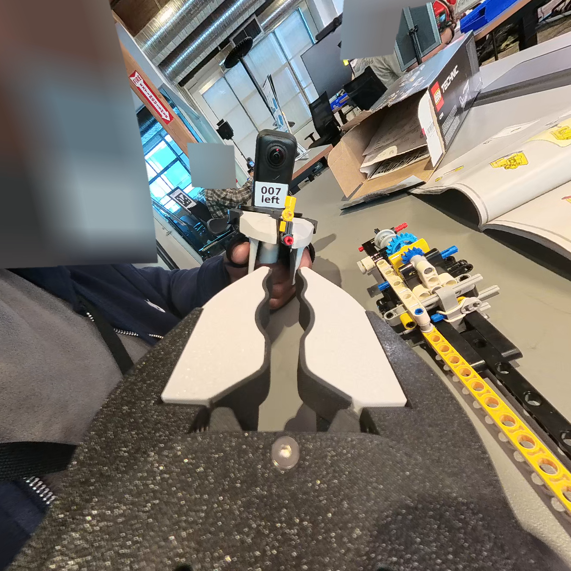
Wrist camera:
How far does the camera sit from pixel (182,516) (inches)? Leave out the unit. 1.6
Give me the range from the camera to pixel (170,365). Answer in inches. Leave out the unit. 2.8
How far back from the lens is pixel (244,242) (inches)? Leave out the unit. 9.0
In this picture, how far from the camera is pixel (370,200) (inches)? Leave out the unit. 14.7
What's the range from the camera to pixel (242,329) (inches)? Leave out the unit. 3.4
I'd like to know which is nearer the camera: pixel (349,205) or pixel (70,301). pixel (70,301)
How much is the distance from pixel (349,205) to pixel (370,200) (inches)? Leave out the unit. 1.3
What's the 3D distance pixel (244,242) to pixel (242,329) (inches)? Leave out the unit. 6.2
